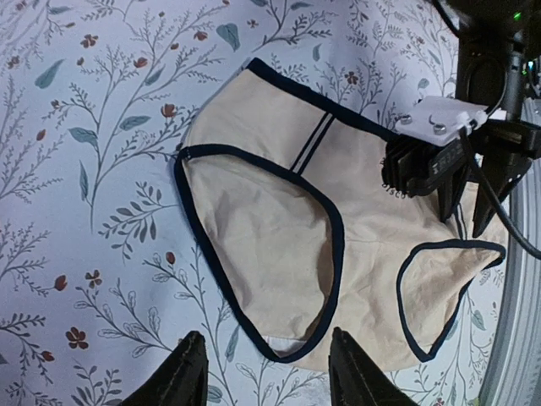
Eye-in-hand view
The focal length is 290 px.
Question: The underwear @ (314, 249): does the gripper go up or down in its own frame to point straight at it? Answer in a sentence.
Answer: In the end effector's frame, pointing straight at the underwear @ (314, 249) requires the gripper to move down.

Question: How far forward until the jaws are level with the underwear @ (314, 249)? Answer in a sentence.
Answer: Along the tool axis, the underwear sits beyond the tool tip by 101 mm.

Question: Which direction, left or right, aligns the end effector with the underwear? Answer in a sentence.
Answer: Horizontally, the underwear is offset from the gripper to the right.

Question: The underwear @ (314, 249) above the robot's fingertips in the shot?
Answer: Yes.

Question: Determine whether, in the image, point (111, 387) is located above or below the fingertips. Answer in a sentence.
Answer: Point (111, 387) appears below the fingertips in the image.

